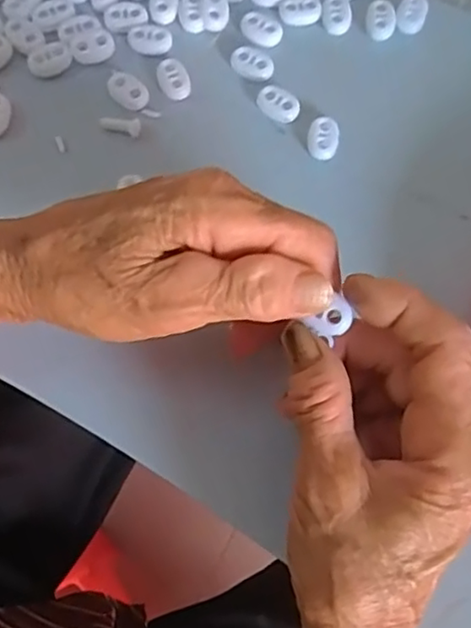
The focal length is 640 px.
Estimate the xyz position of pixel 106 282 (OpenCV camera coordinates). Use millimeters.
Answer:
(-42, -10, 213)

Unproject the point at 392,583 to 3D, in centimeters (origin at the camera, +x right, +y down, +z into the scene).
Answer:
(5.1, 8.8, 19.7)

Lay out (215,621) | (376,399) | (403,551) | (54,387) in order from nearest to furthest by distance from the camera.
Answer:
(403,551) → (376,399) → (54,387) → (215,621)

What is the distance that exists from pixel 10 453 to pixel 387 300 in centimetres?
35.5

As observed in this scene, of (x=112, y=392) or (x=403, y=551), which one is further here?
(x=112, y=392)

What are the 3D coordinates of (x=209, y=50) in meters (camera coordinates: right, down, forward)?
(-0.013, -0.133, 0.351)

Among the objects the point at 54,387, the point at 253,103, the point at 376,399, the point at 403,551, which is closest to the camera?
the point at 403,551

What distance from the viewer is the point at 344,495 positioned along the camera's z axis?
202 millimetres

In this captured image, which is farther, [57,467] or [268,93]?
[57,467]

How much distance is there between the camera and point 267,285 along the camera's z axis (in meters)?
0.213

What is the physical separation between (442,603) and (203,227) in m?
0.181

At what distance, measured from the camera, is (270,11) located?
357 mm

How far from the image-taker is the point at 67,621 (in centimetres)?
41.0

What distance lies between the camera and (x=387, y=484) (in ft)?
0.677

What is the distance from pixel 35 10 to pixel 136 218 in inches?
7.87

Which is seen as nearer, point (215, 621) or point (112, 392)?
point (112, 392)

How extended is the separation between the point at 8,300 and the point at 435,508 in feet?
0.532

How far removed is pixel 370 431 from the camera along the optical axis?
0.247 m

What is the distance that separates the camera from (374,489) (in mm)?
206

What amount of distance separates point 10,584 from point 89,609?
57 mm

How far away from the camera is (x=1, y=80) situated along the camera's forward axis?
1.128 ft

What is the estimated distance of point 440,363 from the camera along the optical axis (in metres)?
0.207

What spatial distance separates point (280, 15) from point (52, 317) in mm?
221
